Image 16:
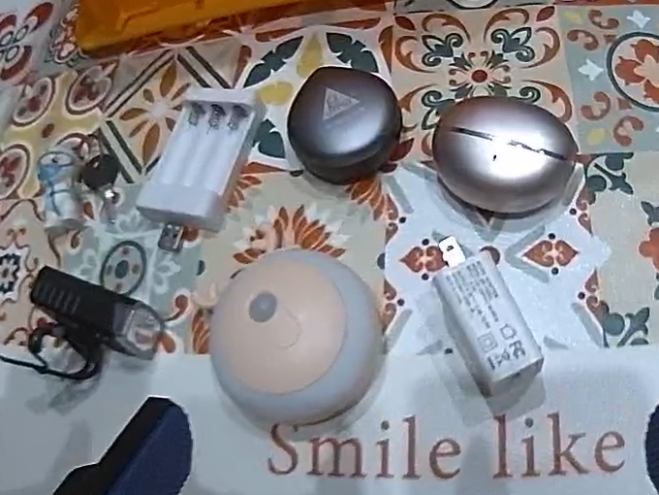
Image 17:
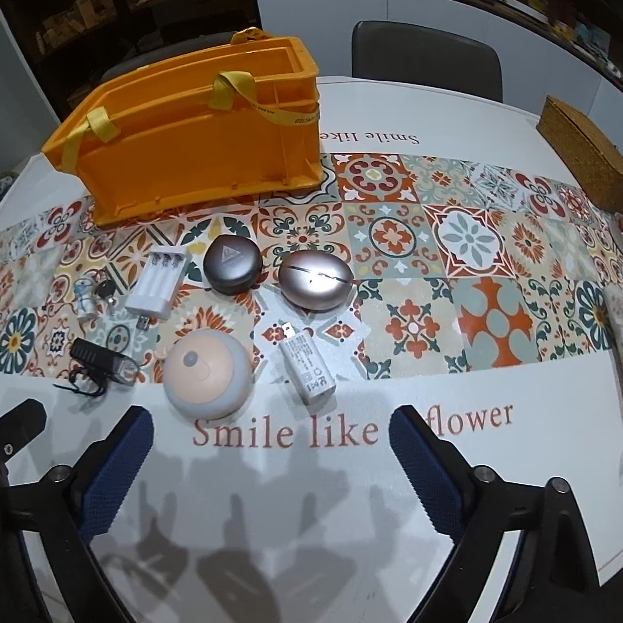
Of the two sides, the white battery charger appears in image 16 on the left.
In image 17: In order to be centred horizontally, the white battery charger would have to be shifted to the right.
